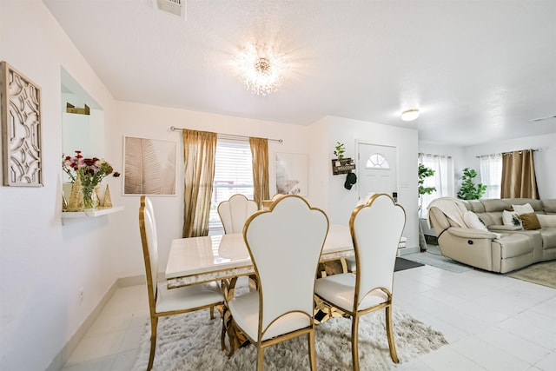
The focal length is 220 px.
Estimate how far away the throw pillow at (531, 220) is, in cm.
388.3
